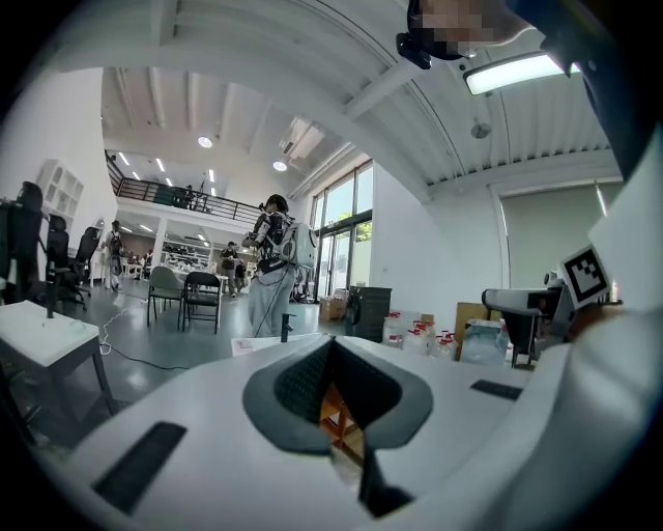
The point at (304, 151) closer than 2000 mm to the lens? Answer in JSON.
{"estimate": false}
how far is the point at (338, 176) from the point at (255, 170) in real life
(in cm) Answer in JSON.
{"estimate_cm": 336.8}
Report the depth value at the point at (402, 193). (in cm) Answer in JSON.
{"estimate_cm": 275.4}
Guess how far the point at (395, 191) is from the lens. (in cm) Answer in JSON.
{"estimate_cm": 290.0}
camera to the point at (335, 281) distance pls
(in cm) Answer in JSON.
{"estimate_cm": 453.1}
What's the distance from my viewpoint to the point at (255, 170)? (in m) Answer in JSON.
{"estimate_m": 5.367}
